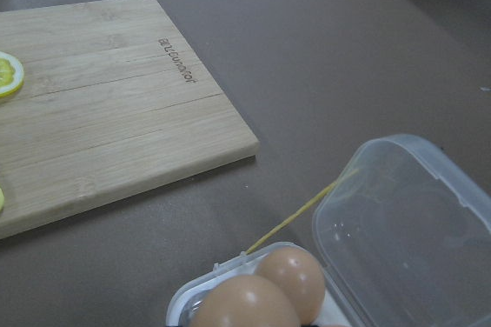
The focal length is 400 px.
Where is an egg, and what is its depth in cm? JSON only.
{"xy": [246, 304], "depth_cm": 15.0}
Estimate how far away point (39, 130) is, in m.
0.308
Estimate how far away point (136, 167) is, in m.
0.299
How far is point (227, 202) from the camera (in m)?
0.311
